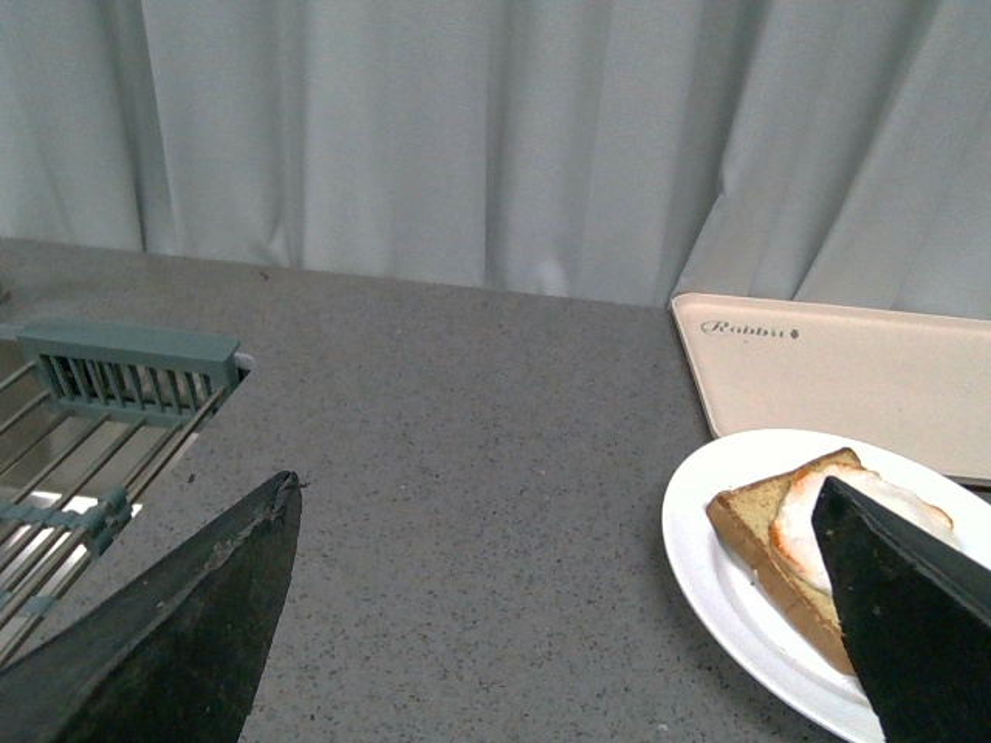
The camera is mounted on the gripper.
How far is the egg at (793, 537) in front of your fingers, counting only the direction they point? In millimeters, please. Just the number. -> 181
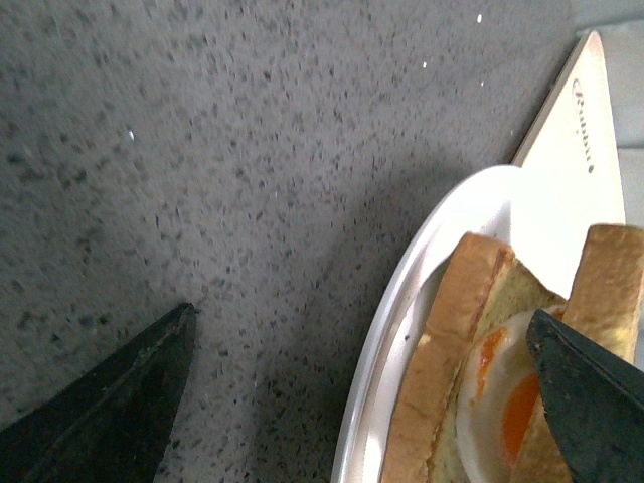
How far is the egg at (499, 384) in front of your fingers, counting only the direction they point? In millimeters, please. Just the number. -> 23
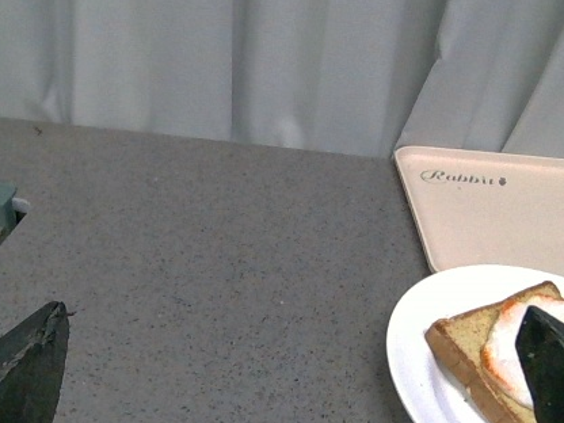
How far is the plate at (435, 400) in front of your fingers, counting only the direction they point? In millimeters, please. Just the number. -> 163
